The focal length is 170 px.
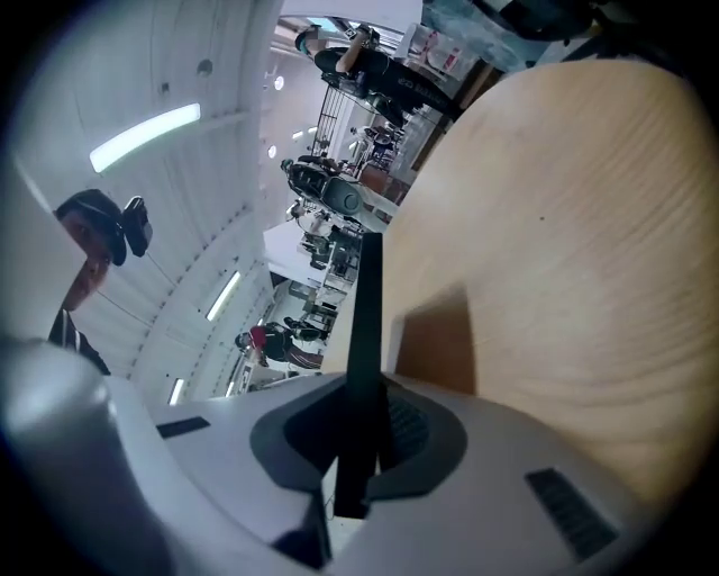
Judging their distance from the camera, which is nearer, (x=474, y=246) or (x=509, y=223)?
(x=509, y=223)

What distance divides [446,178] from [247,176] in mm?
3835

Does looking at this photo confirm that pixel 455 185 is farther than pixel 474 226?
Yes

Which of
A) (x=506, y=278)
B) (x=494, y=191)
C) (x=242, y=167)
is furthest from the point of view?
(x=242, y=167)

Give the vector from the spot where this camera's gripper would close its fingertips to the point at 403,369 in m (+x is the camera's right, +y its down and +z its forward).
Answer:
(0.050, 0.032, 0.061)

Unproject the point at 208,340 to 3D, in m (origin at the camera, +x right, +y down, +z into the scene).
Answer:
(-3.675, 1.211, 3.117)

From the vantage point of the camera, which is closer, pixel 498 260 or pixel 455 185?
pixel 498 260

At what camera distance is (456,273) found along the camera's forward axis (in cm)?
14.1

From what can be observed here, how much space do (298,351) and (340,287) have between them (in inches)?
107.95

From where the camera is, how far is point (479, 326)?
0.10 meters

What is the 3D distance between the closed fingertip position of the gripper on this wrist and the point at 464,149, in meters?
0.31

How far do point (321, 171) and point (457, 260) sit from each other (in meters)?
1.85

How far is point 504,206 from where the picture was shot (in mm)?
103

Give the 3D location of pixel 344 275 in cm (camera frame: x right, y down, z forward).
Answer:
(-49.2, -36.6, 436.0)

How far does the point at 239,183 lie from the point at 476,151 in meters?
3.93

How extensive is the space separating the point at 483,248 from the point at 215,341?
5275mm

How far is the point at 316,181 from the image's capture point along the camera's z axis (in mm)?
1549

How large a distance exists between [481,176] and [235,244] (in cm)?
435.0

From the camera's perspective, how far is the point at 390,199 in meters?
2.35

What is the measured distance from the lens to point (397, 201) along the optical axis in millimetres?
2330

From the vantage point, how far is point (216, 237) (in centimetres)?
255.6

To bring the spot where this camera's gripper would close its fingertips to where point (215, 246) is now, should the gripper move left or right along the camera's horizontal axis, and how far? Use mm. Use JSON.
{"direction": "left", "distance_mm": 2713}

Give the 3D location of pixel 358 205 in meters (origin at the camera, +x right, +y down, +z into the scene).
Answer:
(-0.046, -0.871, 1.658)

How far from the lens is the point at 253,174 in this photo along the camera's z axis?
2550 mm

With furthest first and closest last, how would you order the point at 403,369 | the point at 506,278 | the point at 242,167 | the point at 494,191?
1. the point at 242,167
2. the point at 403,369
3. the point at 494,191
4. the point at 506,278

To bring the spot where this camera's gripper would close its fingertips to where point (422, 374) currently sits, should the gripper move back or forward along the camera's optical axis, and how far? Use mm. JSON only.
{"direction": "forward", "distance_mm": 29}

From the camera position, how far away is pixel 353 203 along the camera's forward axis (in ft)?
5.39
